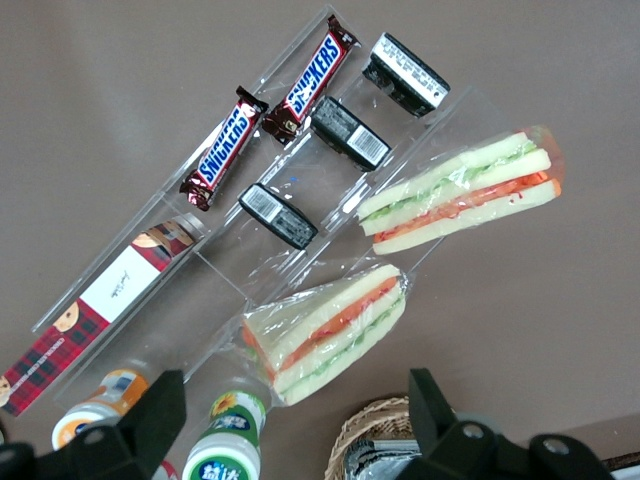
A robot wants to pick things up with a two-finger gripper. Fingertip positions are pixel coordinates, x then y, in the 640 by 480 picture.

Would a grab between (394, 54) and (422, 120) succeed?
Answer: No

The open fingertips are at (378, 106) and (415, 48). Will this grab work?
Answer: Yes

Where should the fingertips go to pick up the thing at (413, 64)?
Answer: [[375, 106], [428, 55]]

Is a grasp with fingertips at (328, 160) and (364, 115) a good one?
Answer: Yes

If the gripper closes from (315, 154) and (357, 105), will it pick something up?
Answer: Yes

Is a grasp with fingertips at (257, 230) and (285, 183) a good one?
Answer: Yes

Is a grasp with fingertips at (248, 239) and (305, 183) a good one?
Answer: Yes

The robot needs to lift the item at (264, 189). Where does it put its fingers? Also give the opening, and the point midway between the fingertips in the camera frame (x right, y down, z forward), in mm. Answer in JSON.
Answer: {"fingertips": [[263, 235], [296, 193]], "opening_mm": 51, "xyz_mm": [-42, -25, 366]}

